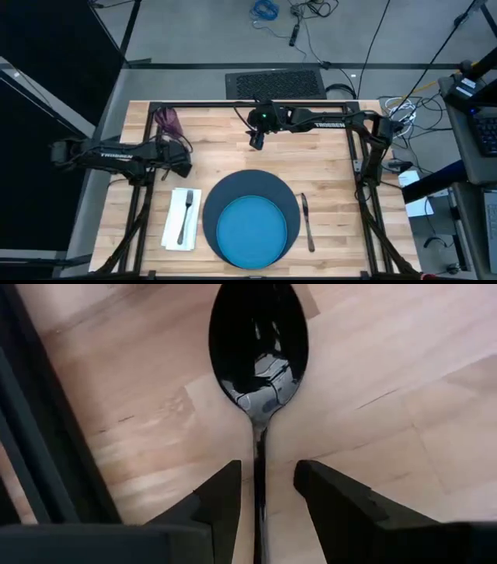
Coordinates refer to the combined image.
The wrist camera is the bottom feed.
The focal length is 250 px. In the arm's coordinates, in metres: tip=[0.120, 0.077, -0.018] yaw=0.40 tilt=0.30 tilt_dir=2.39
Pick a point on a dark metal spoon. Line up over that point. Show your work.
Dark metal spoon: pixel (258, 354)
Spot straight below the gripper: (274, 468)
Error right in the picture ≈ -0.007 m
Error up in the picture ≈ 0.048 m
Picture right, in the arm's axes = (cos(yaw), sin(yaw)) = (cos(0.40), sin(0.40)) = (0.921, 0.389)
Picture up, in the arm's axes = (-sin(yaw), cos(yaw)) = (-0.389, 0.921)
Move = error right × picture right + error up × picture up = -0.007 × (0.921, 0.389) + 0.048 × (-0.389, 0.921) = (-0.025, 0.041) m
Target = tip + move = (0.120, 0.077) + (-0.025, 0.041) = (0.095, 0.118) m
Length of the move = √((-0.025)² + 0.041²) = 0.048 m
Lined up before moving (within 0.02 m)? 0.048 ≥ 0.02, so no
